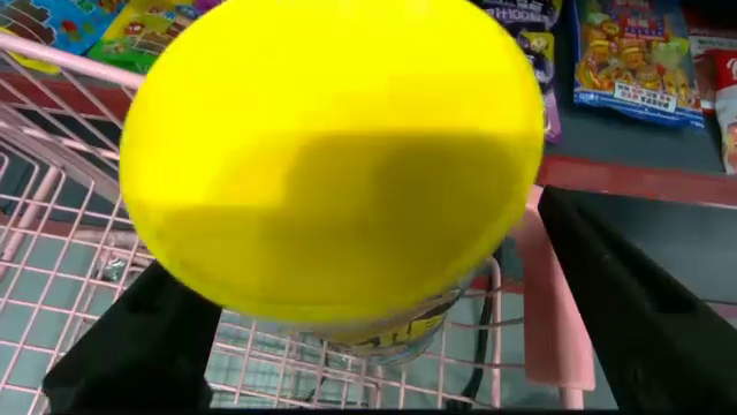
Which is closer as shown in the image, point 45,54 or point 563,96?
point 45,54

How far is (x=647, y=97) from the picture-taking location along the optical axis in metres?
0.434

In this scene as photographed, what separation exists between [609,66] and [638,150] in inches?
4.16

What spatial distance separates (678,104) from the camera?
0.437 meters

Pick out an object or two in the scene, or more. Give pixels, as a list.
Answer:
- yellow lid (334,150)

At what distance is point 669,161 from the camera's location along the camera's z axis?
44.4cm

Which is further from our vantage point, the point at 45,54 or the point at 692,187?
the point at 692,187

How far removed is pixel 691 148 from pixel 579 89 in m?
0.162

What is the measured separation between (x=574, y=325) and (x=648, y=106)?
417mm

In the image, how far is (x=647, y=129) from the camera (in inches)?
17.74

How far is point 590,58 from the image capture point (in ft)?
1.458

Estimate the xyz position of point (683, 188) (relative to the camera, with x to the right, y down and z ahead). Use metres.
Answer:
(0.392, -0.035, 0.464)

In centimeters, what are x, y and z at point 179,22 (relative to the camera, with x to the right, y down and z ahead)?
(-21.2, -21.8, 41.8)

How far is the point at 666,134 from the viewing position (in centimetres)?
45.2

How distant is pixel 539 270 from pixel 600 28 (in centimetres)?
45.1

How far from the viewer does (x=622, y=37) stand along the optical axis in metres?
0.460

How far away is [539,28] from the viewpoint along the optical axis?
1.555 feet
